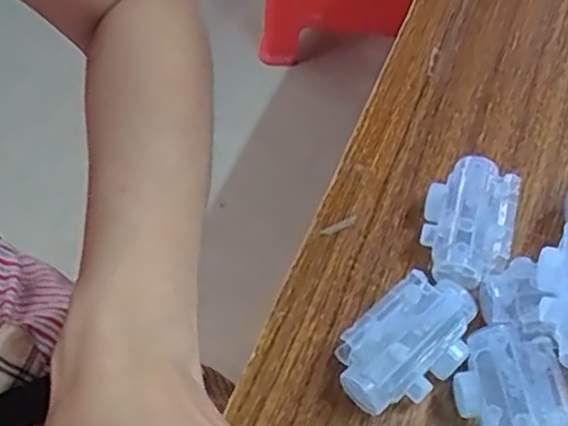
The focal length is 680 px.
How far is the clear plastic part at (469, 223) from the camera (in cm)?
34.6
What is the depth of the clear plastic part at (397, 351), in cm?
31.3
